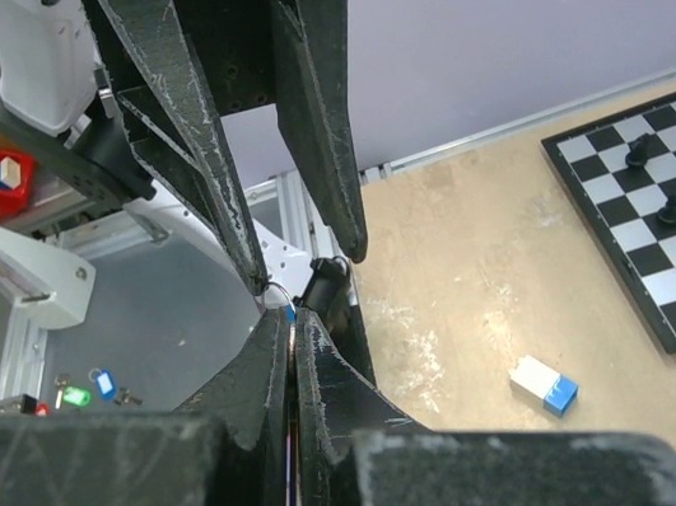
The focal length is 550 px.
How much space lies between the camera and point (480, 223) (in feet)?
2.428

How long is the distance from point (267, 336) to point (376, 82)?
2.309ft

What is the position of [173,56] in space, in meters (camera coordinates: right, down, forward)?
(-0.042, -0.050, 0.137)

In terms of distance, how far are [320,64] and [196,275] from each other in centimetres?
72.0

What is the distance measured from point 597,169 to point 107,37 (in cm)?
68.2

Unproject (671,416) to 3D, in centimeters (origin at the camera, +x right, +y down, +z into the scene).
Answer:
(32.6, 16.1, 56.3)

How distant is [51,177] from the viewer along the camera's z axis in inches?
43.89

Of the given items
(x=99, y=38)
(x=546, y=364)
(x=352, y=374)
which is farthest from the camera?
(x=546, y=364)

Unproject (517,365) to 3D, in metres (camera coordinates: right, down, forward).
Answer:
(0.199, 0.125, 0.632)

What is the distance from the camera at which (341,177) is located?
15.5 centimetres

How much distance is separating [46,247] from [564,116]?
781 mm

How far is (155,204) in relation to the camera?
19.49 inches

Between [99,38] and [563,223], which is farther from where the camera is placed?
[563,223]

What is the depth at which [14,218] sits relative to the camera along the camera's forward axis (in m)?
1.099

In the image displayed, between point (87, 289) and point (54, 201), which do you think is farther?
point (54, 201)

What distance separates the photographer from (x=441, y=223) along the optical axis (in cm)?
75.9

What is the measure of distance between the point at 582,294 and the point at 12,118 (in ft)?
1.984

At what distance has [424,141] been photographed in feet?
2.835

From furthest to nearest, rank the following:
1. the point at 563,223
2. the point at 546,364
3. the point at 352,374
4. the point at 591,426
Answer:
the point at 563,223 > the point at 546,364 > the point at 591,426 > the point at 352,374

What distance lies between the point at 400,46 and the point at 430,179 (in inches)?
7.41

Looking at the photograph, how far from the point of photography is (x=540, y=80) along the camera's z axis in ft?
2.636

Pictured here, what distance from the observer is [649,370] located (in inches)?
23.23

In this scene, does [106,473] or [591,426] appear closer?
[106,473]
